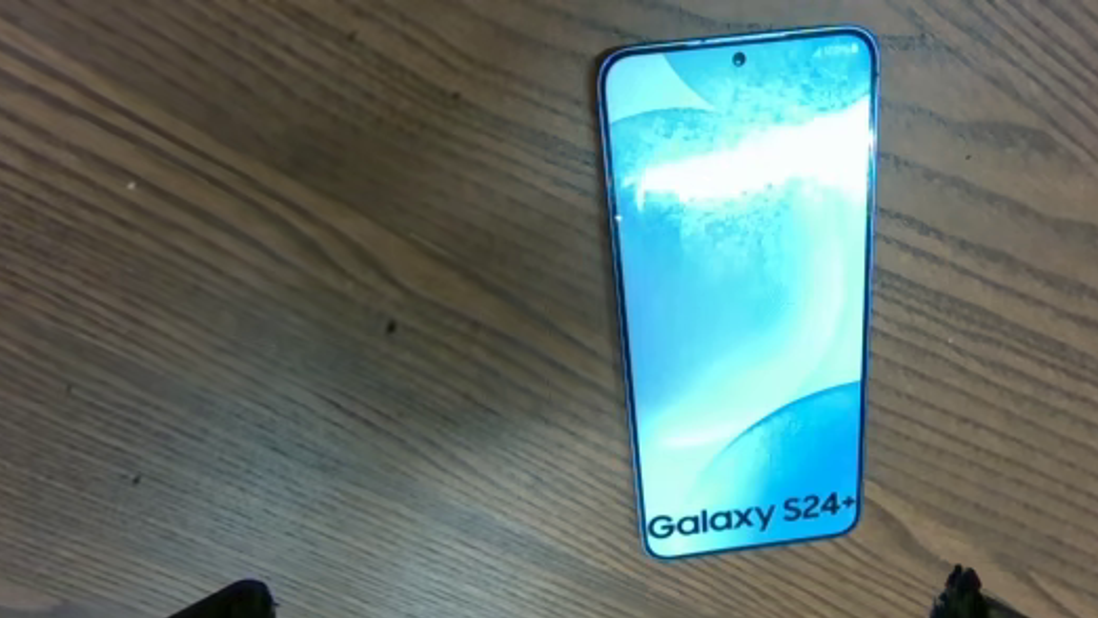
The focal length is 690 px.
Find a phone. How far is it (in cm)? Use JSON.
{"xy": [741, 114], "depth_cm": 18.1}
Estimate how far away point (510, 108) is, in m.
0.184
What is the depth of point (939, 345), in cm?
22.1
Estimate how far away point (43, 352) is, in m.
0.194
